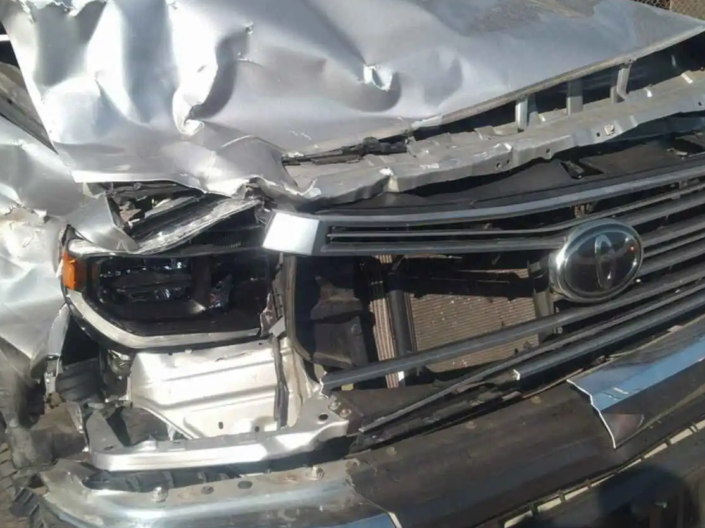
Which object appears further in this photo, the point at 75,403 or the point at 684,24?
the point at 684,24

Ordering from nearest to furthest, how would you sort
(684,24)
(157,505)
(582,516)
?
1. (157,505)
2. (582,516)
3. (684,24)

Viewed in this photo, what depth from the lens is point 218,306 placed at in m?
1.98

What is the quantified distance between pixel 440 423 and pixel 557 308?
393 millimetres

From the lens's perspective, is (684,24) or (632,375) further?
(684,24)

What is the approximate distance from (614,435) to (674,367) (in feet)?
0.91

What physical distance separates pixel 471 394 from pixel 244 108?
0.75 metres

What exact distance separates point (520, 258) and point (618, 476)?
0.52 m

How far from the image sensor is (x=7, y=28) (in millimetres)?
2009

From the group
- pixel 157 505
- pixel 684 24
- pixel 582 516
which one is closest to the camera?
pixel 157 505

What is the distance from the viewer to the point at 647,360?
2241 mm

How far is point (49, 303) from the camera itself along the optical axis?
1831 mm

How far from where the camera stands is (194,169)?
180 centimetres

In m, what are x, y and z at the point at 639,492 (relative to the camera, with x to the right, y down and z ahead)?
(0.62, 0.50, 2.14)

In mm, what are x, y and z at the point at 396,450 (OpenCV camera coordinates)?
(86, 364, 1910)

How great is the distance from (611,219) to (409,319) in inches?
18.9

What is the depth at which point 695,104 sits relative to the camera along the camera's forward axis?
2.46 meters

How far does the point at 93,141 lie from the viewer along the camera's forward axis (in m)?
1.87

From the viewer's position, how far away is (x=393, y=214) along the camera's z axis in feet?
6.04

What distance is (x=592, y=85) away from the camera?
241cm

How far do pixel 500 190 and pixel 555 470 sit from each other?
580mm

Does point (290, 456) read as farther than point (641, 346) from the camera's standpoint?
No

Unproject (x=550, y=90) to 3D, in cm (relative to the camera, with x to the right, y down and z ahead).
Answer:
(45, -40, 230)
